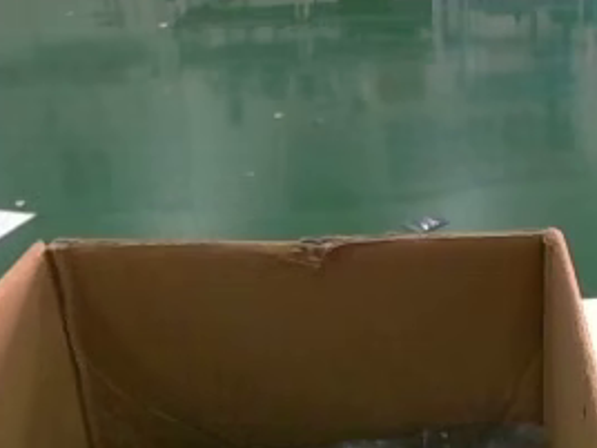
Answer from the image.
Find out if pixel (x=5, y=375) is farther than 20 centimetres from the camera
Yes
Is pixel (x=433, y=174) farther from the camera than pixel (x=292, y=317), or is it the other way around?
Pixel (x=433, y=174)
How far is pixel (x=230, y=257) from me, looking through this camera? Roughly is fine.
41 centimetres
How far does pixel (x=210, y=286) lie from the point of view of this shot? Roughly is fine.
42 centimetres
